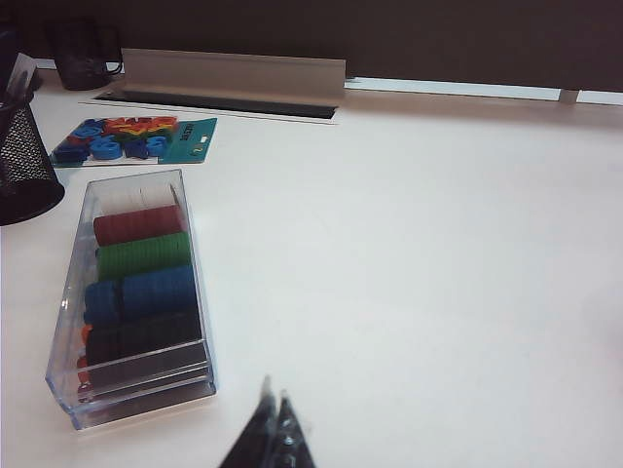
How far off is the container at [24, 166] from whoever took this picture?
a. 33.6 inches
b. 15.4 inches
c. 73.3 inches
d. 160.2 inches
b
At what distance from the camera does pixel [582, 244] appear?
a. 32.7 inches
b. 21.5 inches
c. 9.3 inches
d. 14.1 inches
d
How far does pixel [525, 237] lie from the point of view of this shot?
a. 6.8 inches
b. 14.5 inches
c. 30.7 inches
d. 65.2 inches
b
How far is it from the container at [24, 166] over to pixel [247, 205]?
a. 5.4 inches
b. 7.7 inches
b
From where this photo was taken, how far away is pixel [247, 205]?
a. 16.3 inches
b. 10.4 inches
a
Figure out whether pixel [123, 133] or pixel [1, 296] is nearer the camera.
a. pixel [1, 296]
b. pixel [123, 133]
a
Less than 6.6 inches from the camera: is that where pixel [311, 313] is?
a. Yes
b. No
b
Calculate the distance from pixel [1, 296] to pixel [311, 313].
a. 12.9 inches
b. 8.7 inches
b
